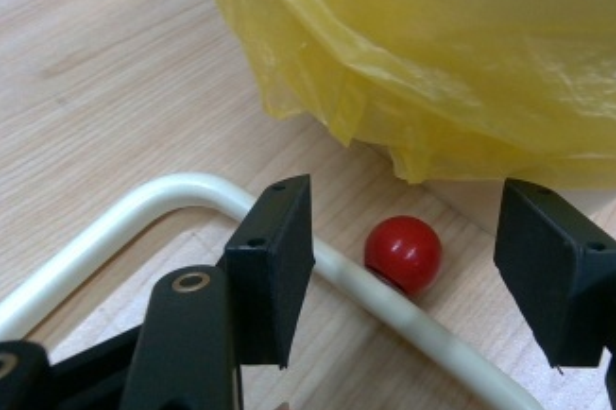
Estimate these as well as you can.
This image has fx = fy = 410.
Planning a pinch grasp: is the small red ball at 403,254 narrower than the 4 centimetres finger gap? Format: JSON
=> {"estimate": true}
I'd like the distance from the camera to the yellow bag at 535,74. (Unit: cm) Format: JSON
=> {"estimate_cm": 6.6}
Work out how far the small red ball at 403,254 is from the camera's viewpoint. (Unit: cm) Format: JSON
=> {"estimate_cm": 12.4}
